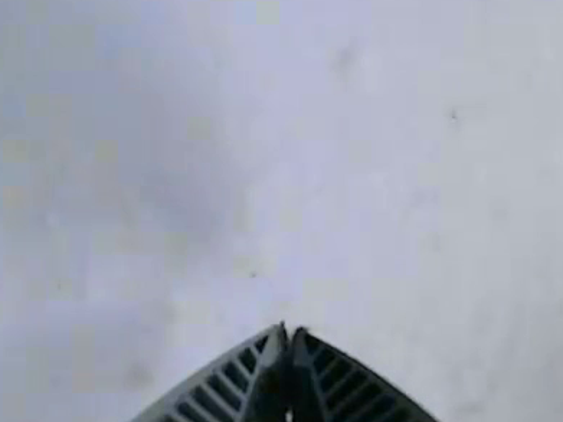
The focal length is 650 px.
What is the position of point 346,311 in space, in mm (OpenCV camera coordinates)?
(15, 23, 146)

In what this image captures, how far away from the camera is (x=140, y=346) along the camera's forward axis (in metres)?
0.14

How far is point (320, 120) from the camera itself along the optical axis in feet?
0.47

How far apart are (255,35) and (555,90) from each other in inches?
2.66

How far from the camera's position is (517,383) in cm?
15.1

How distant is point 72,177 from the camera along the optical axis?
139mm

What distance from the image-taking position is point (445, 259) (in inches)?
5.77

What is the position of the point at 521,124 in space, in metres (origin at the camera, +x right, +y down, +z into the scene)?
(0.054, -0.019, 0.145)

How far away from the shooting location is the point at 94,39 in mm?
138

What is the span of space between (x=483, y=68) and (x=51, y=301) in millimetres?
106

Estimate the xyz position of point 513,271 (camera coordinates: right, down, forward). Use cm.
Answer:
(5.3, 1.4, 14.8)

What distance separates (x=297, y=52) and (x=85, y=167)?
0.167 ft

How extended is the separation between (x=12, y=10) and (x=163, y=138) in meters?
0.04

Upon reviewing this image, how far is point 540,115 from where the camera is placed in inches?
5.73

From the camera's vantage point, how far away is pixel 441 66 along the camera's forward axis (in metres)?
0.14

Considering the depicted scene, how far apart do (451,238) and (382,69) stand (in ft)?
0.13

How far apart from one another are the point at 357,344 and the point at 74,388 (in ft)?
0.21

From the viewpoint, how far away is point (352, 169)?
0.471 feet
